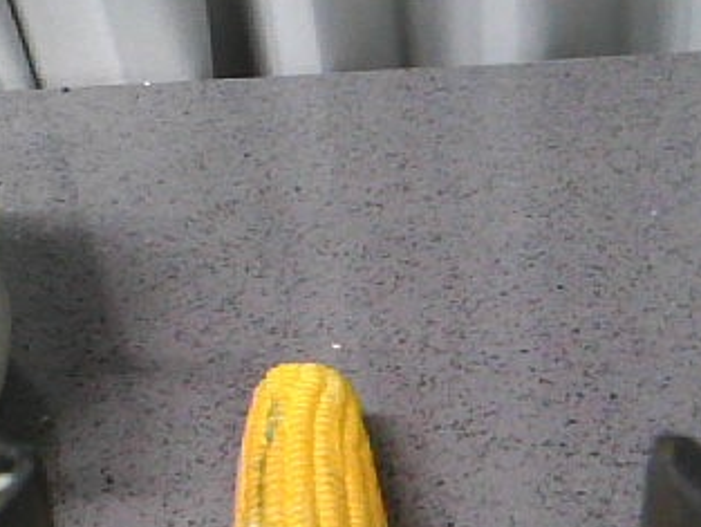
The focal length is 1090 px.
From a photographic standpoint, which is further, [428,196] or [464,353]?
[428,196]

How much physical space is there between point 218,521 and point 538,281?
0.579ft

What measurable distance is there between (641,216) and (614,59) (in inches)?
6.37

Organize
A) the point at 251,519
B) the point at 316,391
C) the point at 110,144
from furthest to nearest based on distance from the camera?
the point at 110,144, the point at 316,391, the point at 251,519

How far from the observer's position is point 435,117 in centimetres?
60.4

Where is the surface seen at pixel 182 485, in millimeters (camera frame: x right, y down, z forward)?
(-61, 81, 405)

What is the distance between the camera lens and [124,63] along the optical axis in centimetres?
66.9

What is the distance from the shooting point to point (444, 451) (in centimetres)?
40.4

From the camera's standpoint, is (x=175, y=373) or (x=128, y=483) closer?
(x=128, y=483)

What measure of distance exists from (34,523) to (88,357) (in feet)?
1.20

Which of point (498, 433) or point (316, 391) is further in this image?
point (498, 433)

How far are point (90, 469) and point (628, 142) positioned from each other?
313 mm

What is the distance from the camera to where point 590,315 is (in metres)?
0.46

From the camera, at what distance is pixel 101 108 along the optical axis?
0.65m

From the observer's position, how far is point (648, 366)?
1.407 feet

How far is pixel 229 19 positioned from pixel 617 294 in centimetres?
33.6

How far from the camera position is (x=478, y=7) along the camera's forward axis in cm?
65.5

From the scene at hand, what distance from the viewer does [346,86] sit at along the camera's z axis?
2.114 ft

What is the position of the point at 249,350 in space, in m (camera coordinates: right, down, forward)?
(-0.042, 0.037, 0.461)

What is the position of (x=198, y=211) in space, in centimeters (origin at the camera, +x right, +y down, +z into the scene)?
(-7.7, -2.6, 55.1)

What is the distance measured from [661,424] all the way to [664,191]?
155mm

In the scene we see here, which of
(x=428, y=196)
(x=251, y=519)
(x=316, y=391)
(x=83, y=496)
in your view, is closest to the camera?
(x=251, y=519)

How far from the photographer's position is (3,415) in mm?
445
